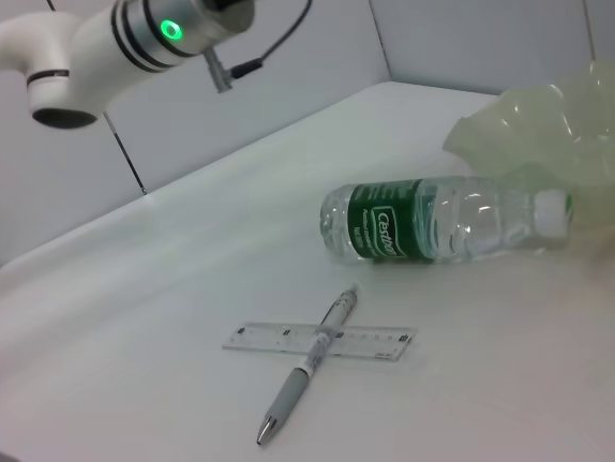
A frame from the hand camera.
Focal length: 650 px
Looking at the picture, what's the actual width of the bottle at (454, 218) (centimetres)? It measures about 5.9 centimetres.
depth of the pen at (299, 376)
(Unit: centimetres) That's 39.8 centimetres.
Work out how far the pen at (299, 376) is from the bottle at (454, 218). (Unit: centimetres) It comes to 14.7 centimetres.
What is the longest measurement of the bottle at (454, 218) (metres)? 0.177 metres.
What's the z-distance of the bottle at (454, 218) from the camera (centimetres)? The camera is 43.3 centimetres from the bottle at (454, 218).
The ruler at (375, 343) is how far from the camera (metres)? Depth: 0.406 metres.
